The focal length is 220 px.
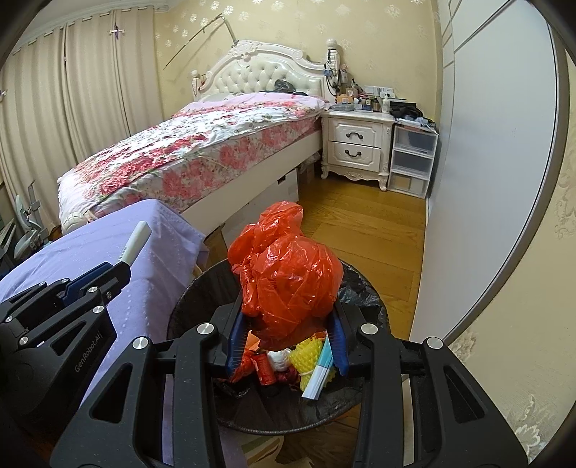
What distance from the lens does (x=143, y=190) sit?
23.36 inches

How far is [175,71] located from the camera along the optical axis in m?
2.26

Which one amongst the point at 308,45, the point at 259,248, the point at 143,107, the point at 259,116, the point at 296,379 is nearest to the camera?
the point at 259,248

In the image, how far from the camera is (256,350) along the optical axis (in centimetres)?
29.8

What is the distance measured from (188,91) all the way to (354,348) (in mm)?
3380

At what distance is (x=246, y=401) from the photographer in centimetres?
22.0

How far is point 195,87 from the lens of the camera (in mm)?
2251

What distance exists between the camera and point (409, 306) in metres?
0.81

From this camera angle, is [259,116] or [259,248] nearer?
[259,248]

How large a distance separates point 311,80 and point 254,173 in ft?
4.13

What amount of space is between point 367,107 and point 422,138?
1.635 ft

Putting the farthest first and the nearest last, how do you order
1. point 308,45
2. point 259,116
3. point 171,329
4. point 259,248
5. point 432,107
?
1. point 308,45
2. point 432,107
3. point 259,116
4. point 171,329
5. point 259,248

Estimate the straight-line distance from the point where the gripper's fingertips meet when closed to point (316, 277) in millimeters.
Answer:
45

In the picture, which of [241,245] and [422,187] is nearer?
[241,245]

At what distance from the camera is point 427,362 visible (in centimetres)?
5.4

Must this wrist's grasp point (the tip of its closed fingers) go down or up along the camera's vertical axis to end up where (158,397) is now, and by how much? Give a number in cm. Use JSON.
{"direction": "down", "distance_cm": 2.1}

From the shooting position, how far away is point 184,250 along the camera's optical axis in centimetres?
37.8

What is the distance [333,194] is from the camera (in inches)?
62.18

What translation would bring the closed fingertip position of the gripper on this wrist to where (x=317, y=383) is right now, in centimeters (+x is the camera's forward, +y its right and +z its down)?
(9.2, 3.4, 14.6)

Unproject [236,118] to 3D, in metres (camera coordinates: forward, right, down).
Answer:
(1.057, -0.282, -0.610)

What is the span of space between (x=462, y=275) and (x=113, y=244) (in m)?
0.69

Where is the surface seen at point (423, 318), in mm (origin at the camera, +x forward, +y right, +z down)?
(608, 454, 288)

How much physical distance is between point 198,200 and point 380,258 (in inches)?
35.11

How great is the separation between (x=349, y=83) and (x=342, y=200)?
3.485 ft

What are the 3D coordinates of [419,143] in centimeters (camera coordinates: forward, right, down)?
(127.8, 92.0, -63.0)

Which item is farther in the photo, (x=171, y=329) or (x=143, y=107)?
(x=143, y=107)

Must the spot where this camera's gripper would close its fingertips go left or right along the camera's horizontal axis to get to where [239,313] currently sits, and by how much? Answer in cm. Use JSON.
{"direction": "left", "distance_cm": 2.2}
